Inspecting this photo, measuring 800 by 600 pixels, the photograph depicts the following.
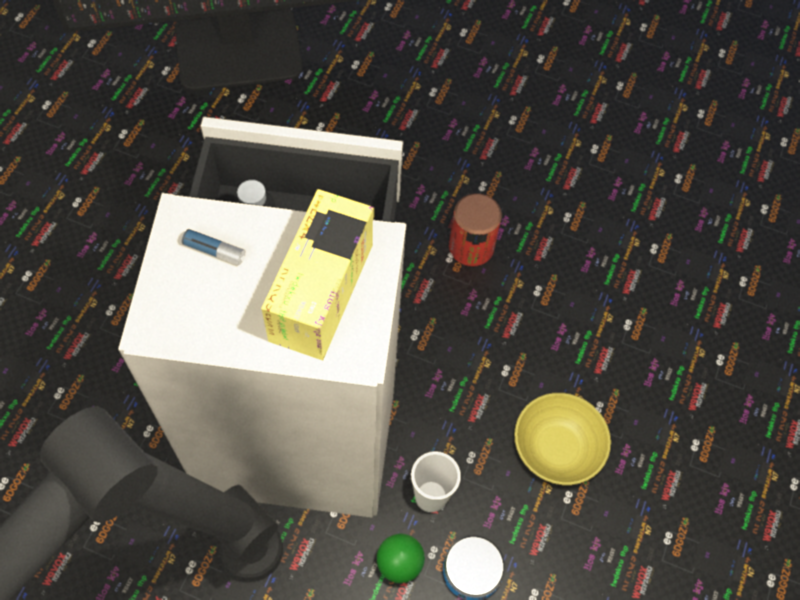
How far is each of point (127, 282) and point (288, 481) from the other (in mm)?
479

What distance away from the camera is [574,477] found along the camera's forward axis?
1.44m

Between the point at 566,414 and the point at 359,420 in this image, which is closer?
the point at 359,420

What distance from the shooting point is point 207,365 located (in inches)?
38.56

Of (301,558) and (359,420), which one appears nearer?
(359,420)

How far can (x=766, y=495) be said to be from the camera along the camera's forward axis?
1.46 m

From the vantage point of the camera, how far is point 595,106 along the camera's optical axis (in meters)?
1.77

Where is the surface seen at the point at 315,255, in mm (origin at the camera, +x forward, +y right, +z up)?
(947, -81, 43)

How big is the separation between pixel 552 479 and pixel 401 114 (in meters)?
0.71

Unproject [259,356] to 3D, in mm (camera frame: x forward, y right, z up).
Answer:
(982, -140, -56)

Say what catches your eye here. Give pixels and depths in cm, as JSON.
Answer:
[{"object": "ball", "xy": [400, 558], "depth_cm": 133.6}, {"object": "battery", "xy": [213, 247], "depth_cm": 101.6}]

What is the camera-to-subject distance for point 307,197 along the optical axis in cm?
121.1

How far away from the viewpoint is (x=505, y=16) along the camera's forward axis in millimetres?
1864

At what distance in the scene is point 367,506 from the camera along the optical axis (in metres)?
1.38

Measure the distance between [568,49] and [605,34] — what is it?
0.269ft

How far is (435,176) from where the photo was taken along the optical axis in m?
1.70

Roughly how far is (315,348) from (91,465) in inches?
9.85

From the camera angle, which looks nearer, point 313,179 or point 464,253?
point 313,179
